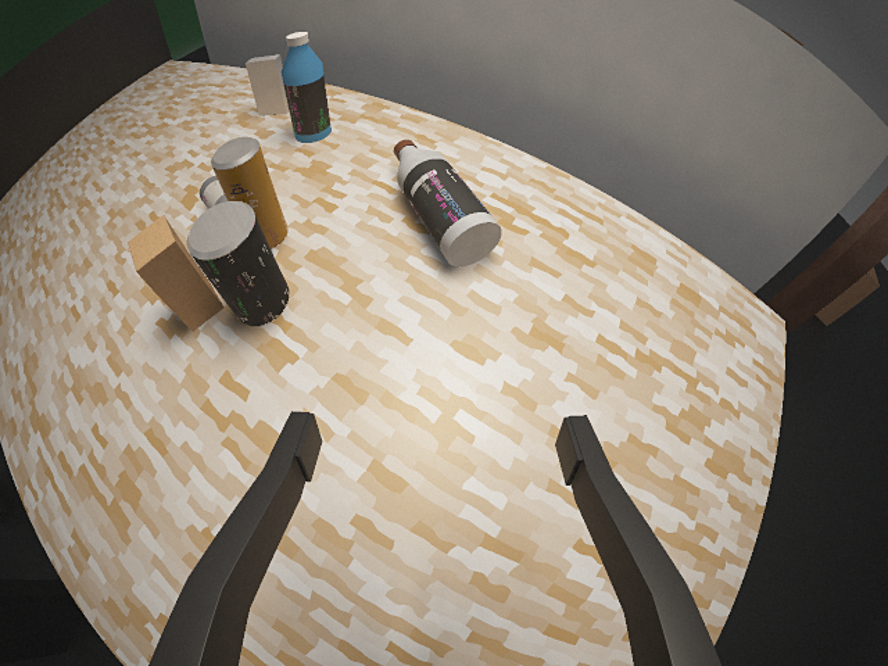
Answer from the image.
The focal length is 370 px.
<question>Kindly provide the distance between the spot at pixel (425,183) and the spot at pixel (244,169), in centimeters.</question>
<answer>19.0 centimetres</answer>
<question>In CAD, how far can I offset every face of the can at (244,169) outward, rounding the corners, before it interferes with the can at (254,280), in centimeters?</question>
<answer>3.6 centimetres</answer>
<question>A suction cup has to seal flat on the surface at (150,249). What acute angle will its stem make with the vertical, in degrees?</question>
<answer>1 deg</answer>
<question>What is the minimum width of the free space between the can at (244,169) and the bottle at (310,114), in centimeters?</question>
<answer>17.4 centimetres</answer>
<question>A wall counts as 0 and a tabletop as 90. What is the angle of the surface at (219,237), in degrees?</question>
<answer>90 deg</answer>
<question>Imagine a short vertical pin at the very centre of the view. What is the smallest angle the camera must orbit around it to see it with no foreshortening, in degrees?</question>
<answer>63 deg</answer>
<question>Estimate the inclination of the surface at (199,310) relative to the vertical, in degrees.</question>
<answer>0 deg</answer>
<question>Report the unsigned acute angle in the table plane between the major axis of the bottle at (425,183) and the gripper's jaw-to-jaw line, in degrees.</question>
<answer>63 deg</answer>
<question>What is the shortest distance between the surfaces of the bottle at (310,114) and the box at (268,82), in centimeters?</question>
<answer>7.3 centimetres</answer>
